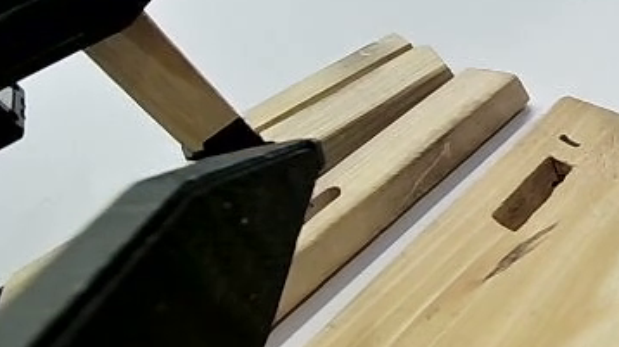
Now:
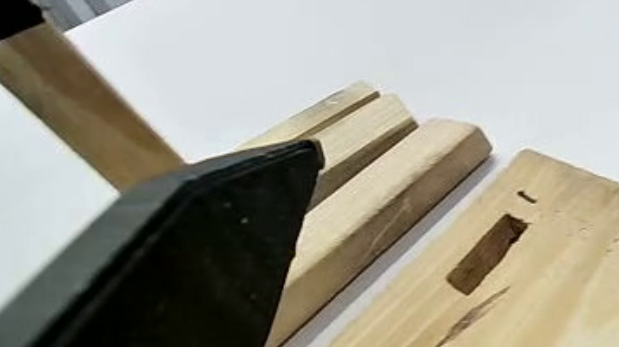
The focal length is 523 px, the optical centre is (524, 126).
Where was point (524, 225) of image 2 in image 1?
[568, 167]
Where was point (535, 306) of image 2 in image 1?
[584, 242]
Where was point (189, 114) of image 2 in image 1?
[222, 68]
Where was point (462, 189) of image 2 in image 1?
[500, 138]
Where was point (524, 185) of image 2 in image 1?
[566, 130]
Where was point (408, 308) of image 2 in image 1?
[457, 243]
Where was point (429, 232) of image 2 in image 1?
[468, 178]
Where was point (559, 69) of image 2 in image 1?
[594, 25]
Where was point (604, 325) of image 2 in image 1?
out of view
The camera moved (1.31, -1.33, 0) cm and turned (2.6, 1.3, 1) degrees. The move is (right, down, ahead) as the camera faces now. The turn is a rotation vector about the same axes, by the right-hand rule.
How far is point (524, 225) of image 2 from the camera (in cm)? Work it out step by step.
Same point in image 1: (568, 167)
Lens distortion: small
Corrected for the turn = (568, 167) rotated by (-2.6, -1.3, -1) degrees = (557, 190)
Disparity in y = 190 − 225 = -35 px
Pixels from centre = 190 − 126 = 64 px
Depth = (focal length × move down − pixels from centre × move ahead) / disparity = (523 × (-1.33) − 64 × 0) / (-35) = (-695.59 − 0) / (-35) = -695.59 / (-35) = 19.9 cm
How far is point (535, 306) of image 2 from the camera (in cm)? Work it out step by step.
Same point in image 1: (584, 242)
Lens distortion: small
Corrected for the turn = (584, 242) rotated by (-2.6, -1.3, -1) degrees = (575, 266)
Disparity in x = 575 − 535 = 40 px
Pixels from centre = 575 − 524 = 51 px
Depth = (focal length × move right − pixels from centre × move ahead) / disparity = (523 × 1.31 − 51 × 0) / 40 = (685.13 − 0) / 40 = 685.13 / 40 = 17.1 cm
